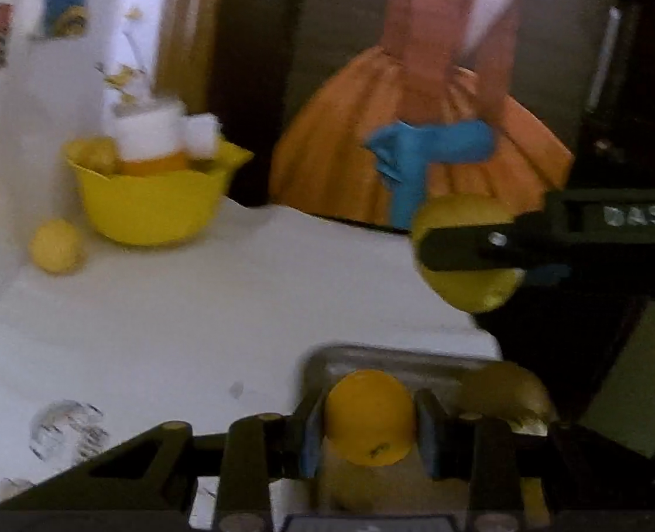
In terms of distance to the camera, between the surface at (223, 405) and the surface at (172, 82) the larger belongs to the surface at (172, 82).
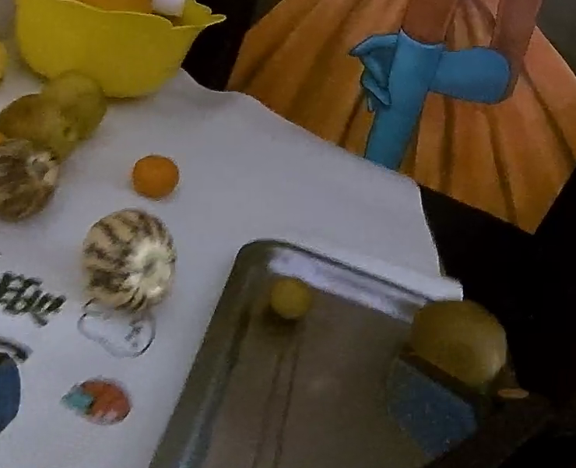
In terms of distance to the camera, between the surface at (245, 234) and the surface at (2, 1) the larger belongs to the surface at (2, 1).
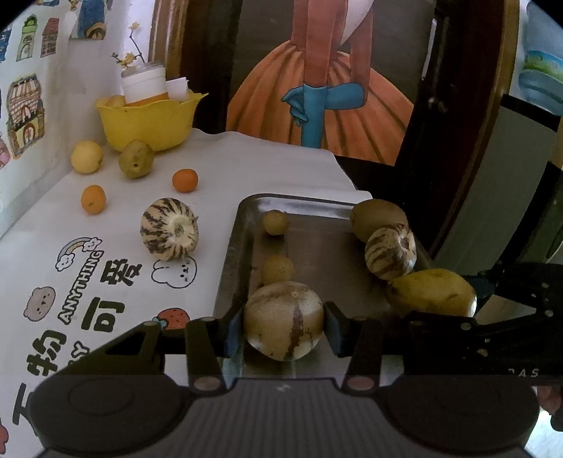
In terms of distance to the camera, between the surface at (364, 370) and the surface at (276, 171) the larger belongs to the surface at (276, 171).
